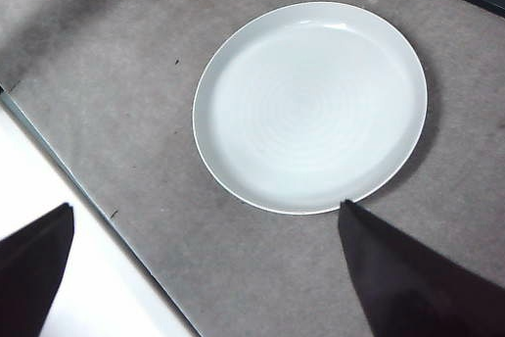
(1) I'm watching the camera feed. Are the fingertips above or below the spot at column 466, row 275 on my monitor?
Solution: Above.
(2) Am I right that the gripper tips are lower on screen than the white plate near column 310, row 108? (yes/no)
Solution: Yes.
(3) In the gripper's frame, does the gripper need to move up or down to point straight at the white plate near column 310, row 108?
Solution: Down.
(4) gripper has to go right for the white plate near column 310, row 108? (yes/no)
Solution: Yes.
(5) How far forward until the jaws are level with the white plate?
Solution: 9.3 inches.
